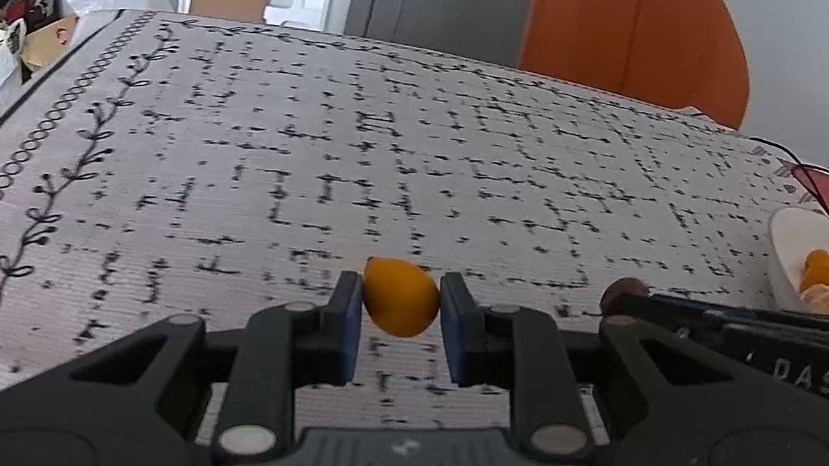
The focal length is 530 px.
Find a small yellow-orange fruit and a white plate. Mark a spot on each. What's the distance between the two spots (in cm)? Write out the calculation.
Small yellow-orange fruit: pixel (399, 295), depth ≈ 13.4 cm
White plate: pixel (800, 231), depth ≈ 30.9 cm
Gap across the image ≈ 29.3 cm
Depth gap = 30.9 - 13.4 = 17.5 cm
Straight-line distance = √(gap across the image² + depth gap²) = √(29.3² + 17.5²) = 34.1 cm
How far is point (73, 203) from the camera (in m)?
0.206
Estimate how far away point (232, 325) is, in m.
0.181
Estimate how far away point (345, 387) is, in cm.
17.5
